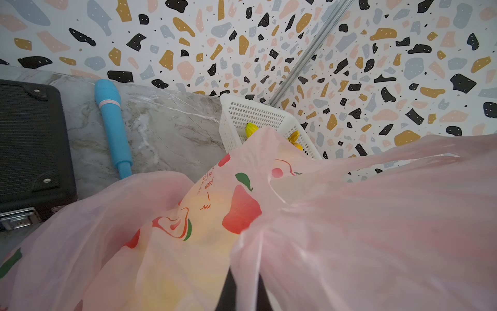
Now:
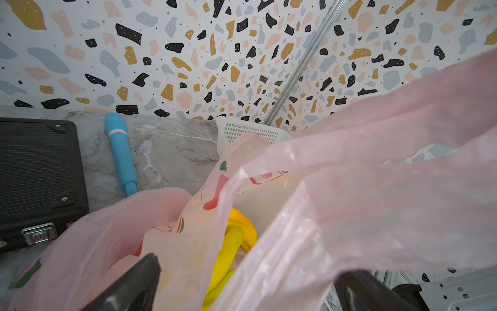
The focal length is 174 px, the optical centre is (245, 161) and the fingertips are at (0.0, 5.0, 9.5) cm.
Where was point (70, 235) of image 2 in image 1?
[54, 228]
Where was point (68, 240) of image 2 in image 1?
[52, 234]
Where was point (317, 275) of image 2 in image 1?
out of view
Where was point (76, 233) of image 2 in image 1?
[61, 226]
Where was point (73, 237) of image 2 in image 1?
[58, 230]
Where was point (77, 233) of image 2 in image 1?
[63, 226]
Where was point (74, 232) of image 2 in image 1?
[59, 224]
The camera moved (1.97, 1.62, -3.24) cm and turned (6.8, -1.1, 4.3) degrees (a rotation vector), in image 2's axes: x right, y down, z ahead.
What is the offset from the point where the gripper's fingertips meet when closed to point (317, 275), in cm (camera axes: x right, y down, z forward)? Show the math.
Same point in image 1: out of view, so can't triangulate
Depth ≈ 8.6 cm
Right of the camera ≈ 3.5 cm
Down from the camera ≈ 5.2 cm
From the fingertips = (right, down, depth) − fingertips = (3.5, 5.2, 8.6) − (0.0, 5.0, 9.5) = (3.5, 0.2, -0.9) cm
Between the fingers? maybe
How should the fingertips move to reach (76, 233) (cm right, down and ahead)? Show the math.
Same point in image 1: (61, 226)
Lens distortion: small
With the camera's turn undone = (61, 226) rotated by (-6.8, 1.1, -4.3) degrees = (64, 263)
Shift in y = 263 − 233 = 30 px
Pixels from centre = 263 − 161 = 102 px
Depth = (focal length × move down − pixels from centre × move ahead) / shift = (174 × 1.62 − 102 × (-3.24)) / 30 = (281.88 − (-330.48)) / 30 = 612.36 / 30 = 20.4 cm
Right of the camera ≈ -19.9 cm
Down from the camera ≈ 7.9 cm
From the fingertips = (right, down, depth) − fingertips = (-19.9, 7.9, 20.4) − (0.0, 5.0, 9.5) = (-19.9, 2.9, 10.9) cm
Between the fingers? no
